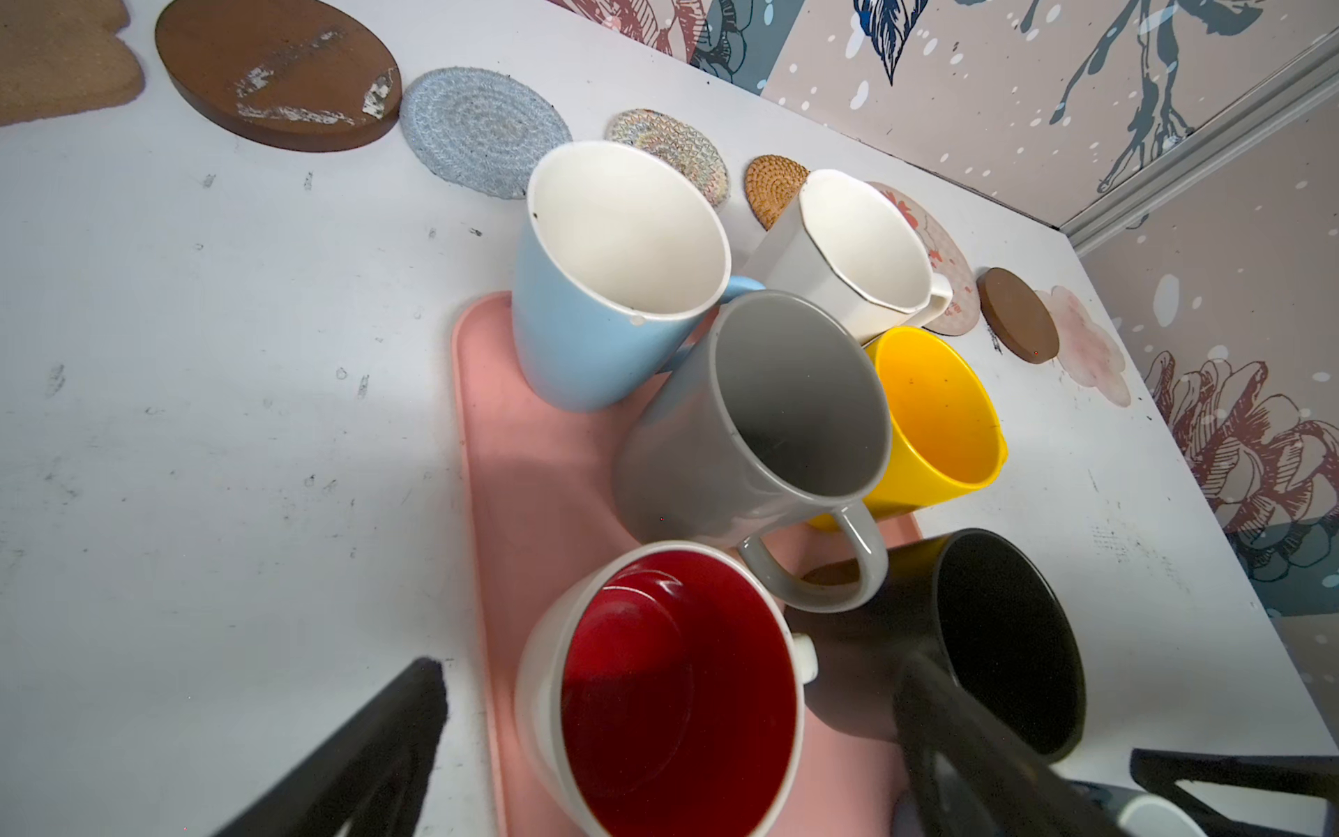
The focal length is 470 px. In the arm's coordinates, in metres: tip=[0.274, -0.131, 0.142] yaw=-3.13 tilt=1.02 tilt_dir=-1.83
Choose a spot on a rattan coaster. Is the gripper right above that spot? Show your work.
Rattan coaster: pixel (481, 126)
Where the gripper would land: (536, 684)
Offset right in the picture: about -0.075 m
Offset up in the picture: about 0.299 m
Picture right, in the arm's axes = (cos(yaw), sin(yaw)) = (cos(-3.13), sin(-3.13)) = (-1.000, -0.012)
Picture up, in the arm's axes = (-sin(yaw), cos(yaw)) = (0.012, -1.000)
Move = offset right * picture right + offset up * picture up = -0.075 * (-1.000, -0.012) + 0.299 * (0.012, -1.000) = (0.079, -0.298) m
Target = tip + move = (0.274, -0.131) + (0.079, -0.298) = (0.353, -0.429) m
Length of the move = sqrt(0.079^2 + (-0.298)^2) = 0.308 m
Lined up (within 0.02 m)? 0.308 >= 0.02, so no
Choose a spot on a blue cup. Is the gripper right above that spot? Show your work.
Blue cup: pixel (625, 248)
Where the gripper would land: (536, 684)
Offset right in the picture: about 0.009 m
Offset up in the picture: about 0.177 m
Picture right, in the arm's axes = (cos(yaw), sin(yaw)) = (cos(-3.13), sin(-3.13)) = (-1.000, -0.012)
Picture up, in the arm's axes = (-sin(yaw), cos(yaw)) = (0.012, -1.000)
Move = offset right * picture right + offset up * picture up = 0.009 * (-1.000, -0.012) + 0.177 * (0.012, -1.000) = (-0.007, -0.177) m
Target = tip + move = (0.274, -0.131) + (-0.007, -0.177) = (0.267, -0.308) m
Length of the move = sqrt((-0.007)^2 + (-0.177)^2) = 0.177 m
Lined up (within 0.02 m)? 0.177 >= 0.02, so no
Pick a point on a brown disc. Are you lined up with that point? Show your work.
Brown disc: pixel (281, 68)
Where the gripper would land: (536, 684)
Offset right in the picture: about -0.177 m
Offset up in the picture: about 0.278 m
Picture right, in the arm's axes = (cos(yaw), sin(yaw)) = (cos(-3.13), sin(-3.13)) = (-1.000, -0.012)
Picture up, in the arm's axes = (-sin(yaw), cos(yaw)) = (0.012, -1.000)
Move = offset right * picture right + offset up * picture up = -0.177 * (-1.000, -0.012) + 0.278 * (0.012, -1.000) = (0.180, -0.276) m
Target = tip + move = (0.274, -0.131) + (0.180, -0.276) = (0.454, -0.407) m
Length of the move = sqrt(0.180^2 + (-0.276)^2) = 0.330 m
Lined up (within 0.02 m)? 0.330 >= 0.02, so no
